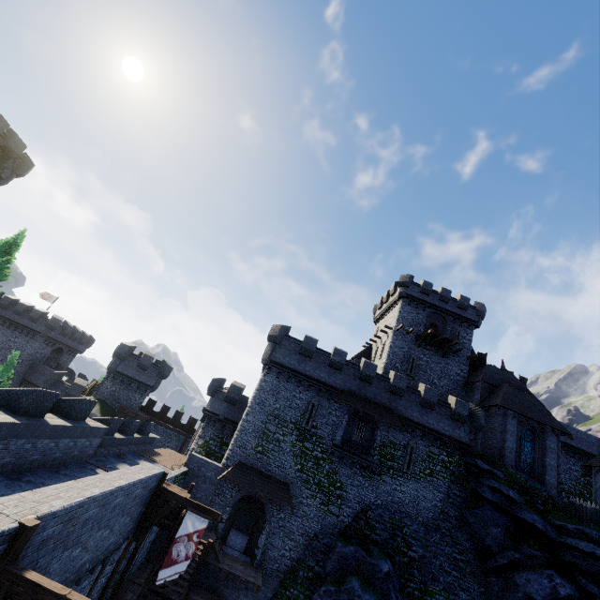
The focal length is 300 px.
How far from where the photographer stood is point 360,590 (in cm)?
1894

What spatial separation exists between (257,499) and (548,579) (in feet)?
68.0

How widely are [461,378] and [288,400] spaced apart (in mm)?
21910

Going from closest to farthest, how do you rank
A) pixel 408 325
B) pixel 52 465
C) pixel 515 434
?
pixel 52 465
pixel 515 434
pixel 408 325

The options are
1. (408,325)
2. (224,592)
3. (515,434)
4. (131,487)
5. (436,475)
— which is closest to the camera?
(131,487)

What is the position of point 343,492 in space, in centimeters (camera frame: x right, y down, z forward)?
(353, 1560, 2430)

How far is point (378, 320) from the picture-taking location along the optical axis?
46156 mm

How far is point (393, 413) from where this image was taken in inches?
1051

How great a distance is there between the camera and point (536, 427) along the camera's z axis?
92.7 ft

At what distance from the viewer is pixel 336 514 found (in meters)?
23.6

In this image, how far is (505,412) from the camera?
93.5 feet

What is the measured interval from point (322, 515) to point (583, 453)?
130 feet

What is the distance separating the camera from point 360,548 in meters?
21.0

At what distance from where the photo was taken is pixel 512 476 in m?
25.6

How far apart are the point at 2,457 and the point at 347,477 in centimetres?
2245

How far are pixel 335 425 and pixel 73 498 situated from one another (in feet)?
70.0

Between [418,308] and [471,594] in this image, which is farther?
[418,308]

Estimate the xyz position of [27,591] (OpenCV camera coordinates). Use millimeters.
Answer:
(-4997, 5341, 5504)

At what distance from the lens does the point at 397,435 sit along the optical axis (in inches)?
1046

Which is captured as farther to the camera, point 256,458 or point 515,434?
point 515,434

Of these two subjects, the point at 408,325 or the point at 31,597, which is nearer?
the point at 31,597

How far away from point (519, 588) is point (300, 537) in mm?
15511

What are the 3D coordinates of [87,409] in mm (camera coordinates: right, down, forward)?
(-9970, 5128, 14086)
